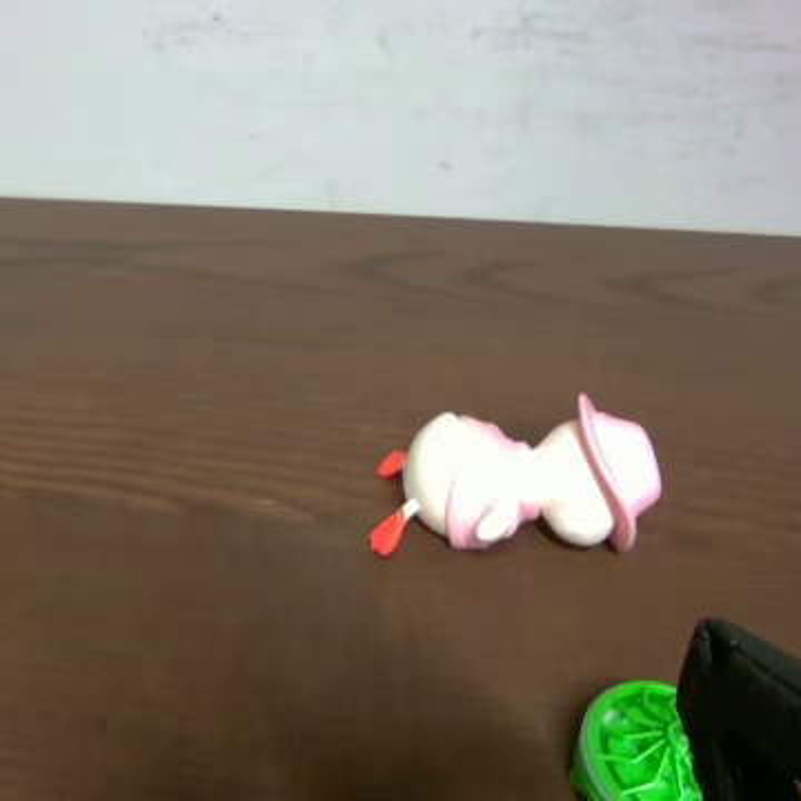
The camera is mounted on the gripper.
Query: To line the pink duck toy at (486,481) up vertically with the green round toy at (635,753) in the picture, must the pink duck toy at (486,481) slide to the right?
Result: yes
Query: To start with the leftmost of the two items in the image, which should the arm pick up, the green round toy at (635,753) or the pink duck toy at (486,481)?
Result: the pink duck toy
